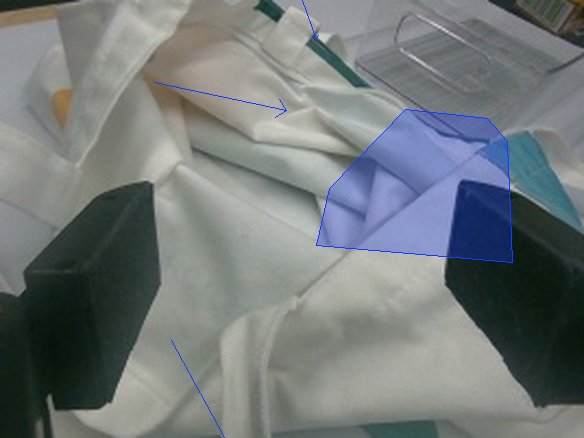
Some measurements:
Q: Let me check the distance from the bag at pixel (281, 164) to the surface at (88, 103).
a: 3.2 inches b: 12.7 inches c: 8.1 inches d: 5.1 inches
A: d
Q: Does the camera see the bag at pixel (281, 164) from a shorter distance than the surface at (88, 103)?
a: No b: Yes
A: a
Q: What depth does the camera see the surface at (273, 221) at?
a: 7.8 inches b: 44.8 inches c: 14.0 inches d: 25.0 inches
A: a
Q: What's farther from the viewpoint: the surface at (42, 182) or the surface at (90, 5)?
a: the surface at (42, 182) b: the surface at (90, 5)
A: b
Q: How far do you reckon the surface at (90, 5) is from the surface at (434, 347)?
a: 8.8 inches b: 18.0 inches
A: a
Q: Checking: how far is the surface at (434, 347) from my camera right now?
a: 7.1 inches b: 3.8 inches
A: a
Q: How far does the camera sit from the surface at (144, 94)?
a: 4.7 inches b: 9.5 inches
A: b
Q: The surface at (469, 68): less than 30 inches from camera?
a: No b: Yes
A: b
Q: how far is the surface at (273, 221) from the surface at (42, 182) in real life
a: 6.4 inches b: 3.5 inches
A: b
